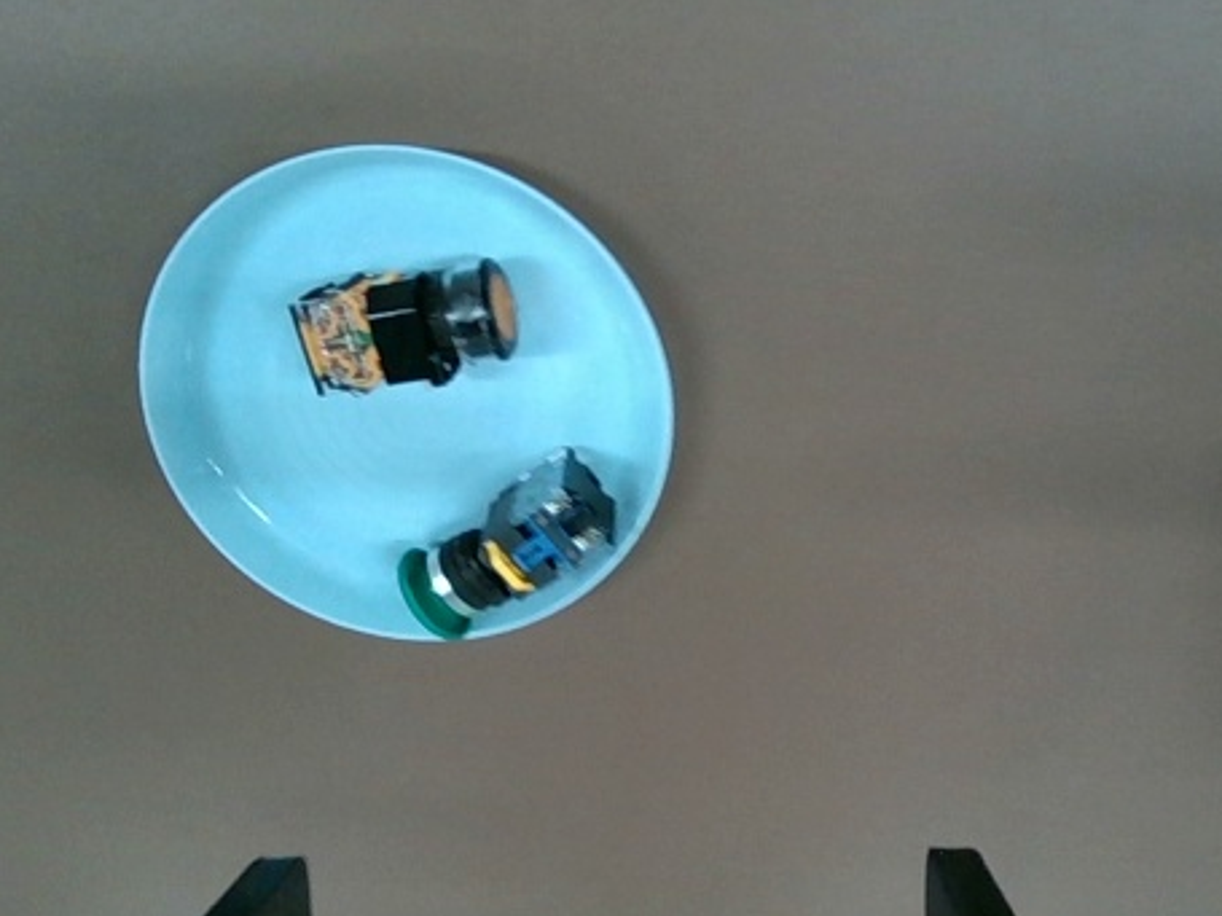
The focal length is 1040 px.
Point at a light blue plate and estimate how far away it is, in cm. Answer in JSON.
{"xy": [315, 487], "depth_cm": 39.6}
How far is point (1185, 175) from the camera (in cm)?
35.6
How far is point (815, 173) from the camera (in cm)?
35.4
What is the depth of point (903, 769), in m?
0.458
